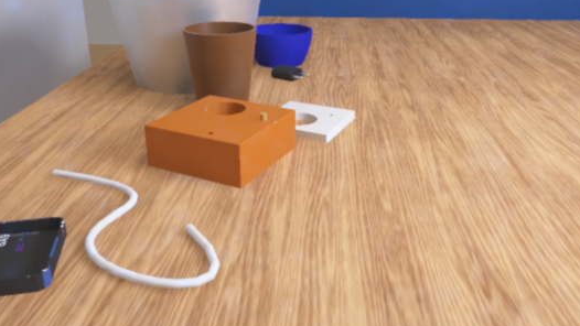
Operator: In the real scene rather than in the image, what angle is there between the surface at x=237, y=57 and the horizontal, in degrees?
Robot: 83
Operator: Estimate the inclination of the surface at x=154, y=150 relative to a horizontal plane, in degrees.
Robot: 90
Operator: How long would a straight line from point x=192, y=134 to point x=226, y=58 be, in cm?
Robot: 15.6
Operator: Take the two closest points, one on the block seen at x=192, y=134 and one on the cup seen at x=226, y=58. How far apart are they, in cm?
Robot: 3.6
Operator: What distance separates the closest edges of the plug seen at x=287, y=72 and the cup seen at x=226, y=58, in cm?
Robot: 11.5
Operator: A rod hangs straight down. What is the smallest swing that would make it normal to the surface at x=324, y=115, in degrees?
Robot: 0
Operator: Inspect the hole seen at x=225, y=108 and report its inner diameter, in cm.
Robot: 4.2
